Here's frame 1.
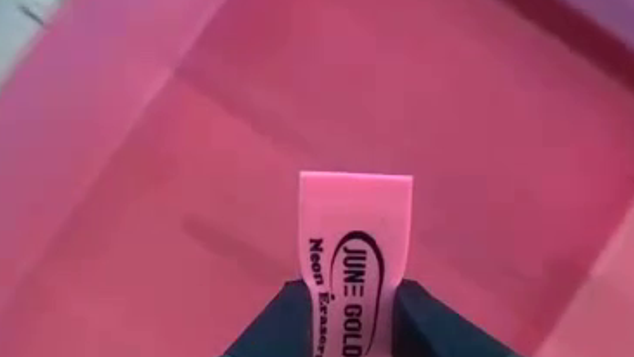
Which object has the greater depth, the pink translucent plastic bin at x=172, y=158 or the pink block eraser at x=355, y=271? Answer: The pink translucent plastic bin
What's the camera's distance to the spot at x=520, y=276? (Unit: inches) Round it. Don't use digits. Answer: Eight inches
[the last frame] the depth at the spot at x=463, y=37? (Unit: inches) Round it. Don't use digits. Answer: Eight inches
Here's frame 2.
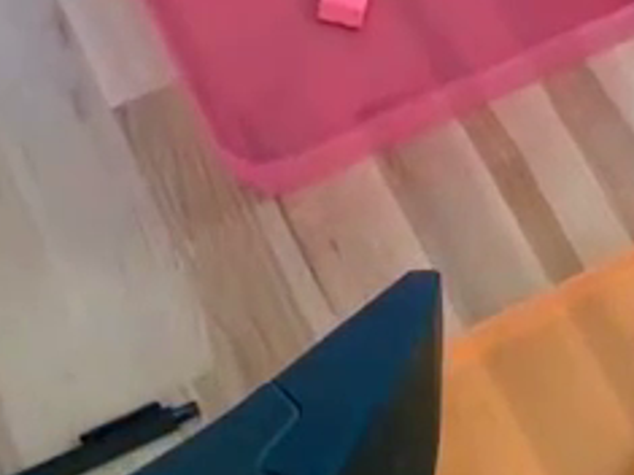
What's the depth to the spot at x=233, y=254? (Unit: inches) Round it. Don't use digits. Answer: Fifteen inches
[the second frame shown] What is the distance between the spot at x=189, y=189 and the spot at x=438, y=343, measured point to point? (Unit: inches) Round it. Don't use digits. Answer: Twelve inches
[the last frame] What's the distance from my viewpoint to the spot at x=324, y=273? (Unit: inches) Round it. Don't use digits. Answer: Fifteen inches
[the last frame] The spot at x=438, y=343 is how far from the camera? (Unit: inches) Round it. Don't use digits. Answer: Four inches
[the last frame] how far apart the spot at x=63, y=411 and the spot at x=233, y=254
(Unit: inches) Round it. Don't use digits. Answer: Three inches
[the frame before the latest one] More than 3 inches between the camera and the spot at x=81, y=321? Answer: Yes
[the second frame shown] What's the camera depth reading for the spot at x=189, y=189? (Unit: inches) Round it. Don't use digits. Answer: Fifteen inches
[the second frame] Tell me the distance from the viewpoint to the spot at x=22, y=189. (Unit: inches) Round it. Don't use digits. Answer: Fifteen inches
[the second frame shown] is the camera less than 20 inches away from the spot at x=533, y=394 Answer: Yes
